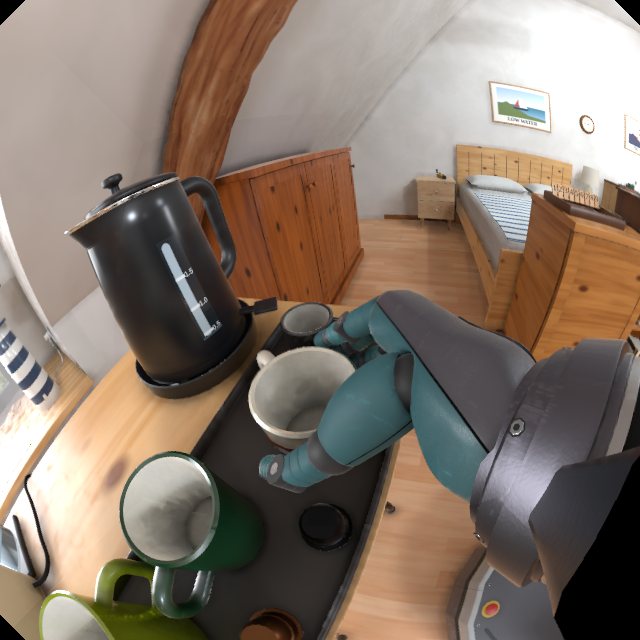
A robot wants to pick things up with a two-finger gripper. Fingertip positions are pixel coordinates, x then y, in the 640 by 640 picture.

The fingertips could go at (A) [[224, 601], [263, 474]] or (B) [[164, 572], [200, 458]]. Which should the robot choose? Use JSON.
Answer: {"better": "B", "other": "slips"}

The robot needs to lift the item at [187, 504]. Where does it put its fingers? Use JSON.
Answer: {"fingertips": [[173, 579], [214, 459]]}

